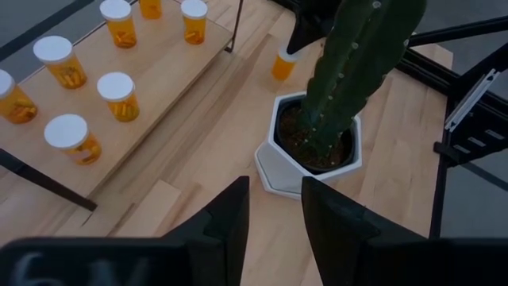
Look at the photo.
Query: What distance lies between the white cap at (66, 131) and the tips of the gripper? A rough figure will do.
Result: About 12 in.
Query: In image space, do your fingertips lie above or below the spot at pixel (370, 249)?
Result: In the image, the fingertips are above the spot at pixel (370, 249).
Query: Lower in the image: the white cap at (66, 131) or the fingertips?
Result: The fingertips are lower in the image.
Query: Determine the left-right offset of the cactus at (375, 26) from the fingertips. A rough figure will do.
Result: Should be 3 in right.
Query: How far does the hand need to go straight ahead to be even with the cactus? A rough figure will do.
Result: Approx. 5 in.
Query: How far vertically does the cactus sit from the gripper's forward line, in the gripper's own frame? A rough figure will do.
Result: Approximately 3 in up.
